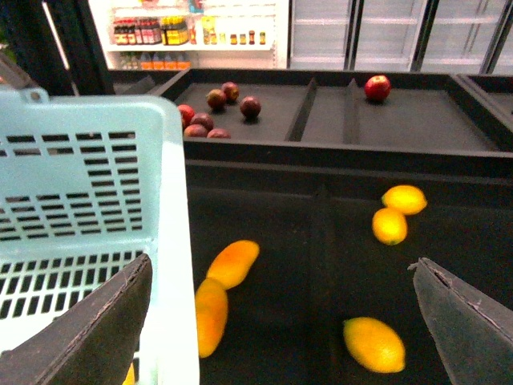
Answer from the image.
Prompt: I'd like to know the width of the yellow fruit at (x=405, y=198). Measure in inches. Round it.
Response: 3 in.

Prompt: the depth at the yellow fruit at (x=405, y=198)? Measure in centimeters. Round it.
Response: 70 cm.

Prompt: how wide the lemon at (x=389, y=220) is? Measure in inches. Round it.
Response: 3 in.

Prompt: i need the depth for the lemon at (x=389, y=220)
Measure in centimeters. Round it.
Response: 65 cm.

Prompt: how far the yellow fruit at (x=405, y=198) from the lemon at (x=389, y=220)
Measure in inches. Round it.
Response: 3 in.

